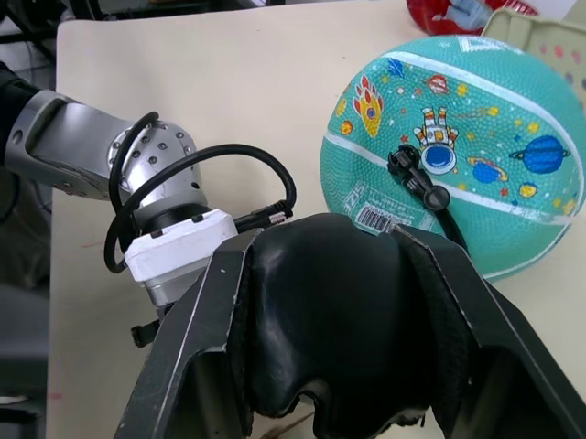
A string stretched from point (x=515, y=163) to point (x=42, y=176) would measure twenty-nine centimetres.
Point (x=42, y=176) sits twenty-four centimetres from the camera.
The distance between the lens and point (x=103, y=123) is twenty-four centimetres.
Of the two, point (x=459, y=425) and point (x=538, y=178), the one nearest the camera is point (x=459, y=425).
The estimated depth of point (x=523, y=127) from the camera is eighteen centimetres.
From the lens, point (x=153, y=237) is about sixteen centimetres away.
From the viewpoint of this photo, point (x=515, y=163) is eighteen centimetres away.
